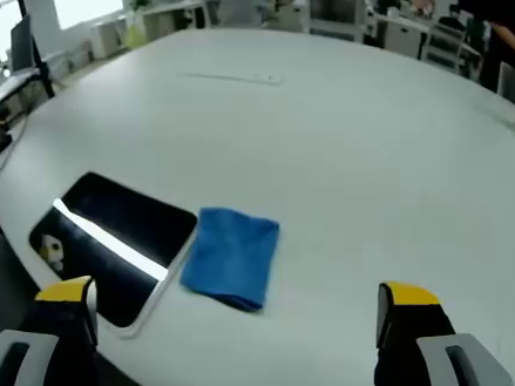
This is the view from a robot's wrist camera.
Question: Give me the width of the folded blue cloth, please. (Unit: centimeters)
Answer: 8.2 cm

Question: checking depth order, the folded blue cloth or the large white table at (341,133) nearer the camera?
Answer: the folded blue cloth

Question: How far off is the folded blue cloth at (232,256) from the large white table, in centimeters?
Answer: 28.1 cm

